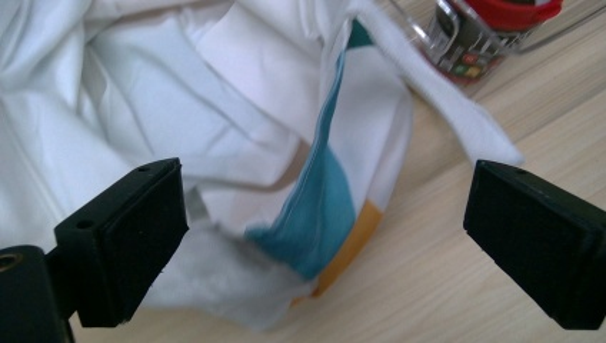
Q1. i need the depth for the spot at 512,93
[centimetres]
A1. 24.0 cm

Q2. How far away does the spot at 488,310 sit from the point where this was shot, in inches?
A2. 7.8 in

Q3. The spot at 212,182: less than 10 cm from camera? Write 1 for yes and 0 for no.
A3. 0

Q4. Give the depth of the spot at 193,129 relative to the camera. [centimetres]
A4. 24.4 cm

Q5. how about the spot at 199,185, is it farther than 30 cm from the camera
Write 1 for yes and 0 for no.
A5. 0

